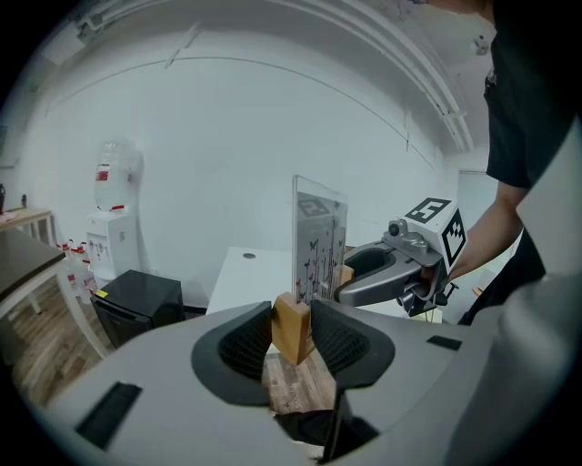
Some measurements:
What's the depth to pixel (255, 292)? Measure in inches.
17.0 inches from the camera.

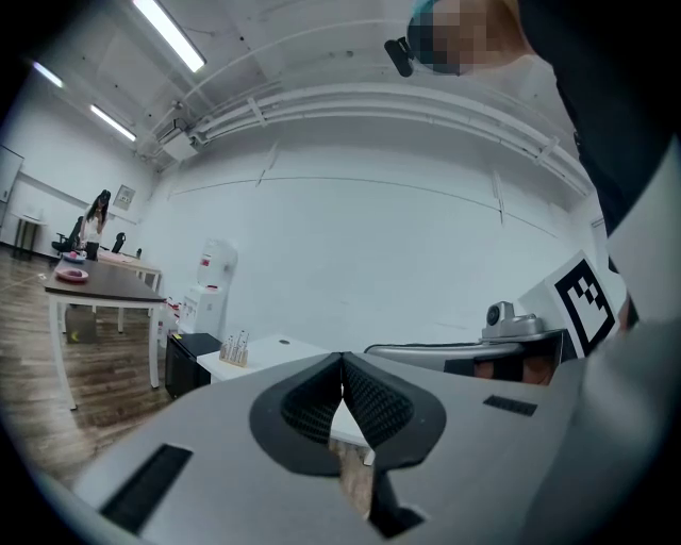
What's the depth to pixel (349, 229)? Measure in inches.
50.3 inches from the camera.

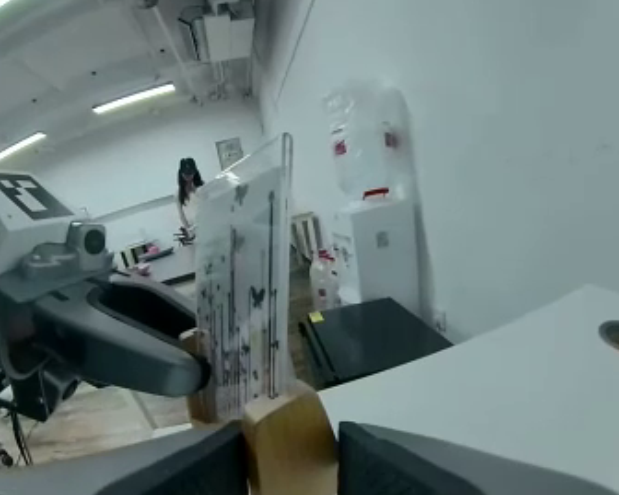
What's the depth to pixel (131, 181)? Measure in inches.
172.0 inches from the camera.

